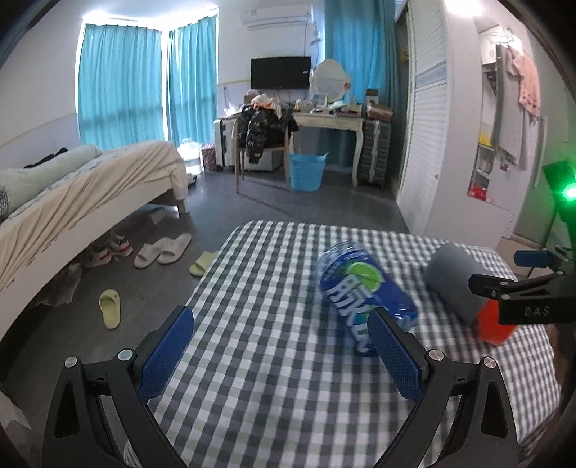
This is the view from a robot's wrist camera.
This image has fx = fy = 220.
The distance from the camera to point (331, 125) comes out to one hundred ninety centimetres.
Point (329, 176) and point (409, 292) sit about two hundred twenty-seven centimetres from each other.
In camera coordinates, point (374, 75) has a depth of one hundred seventy-three centimetres.
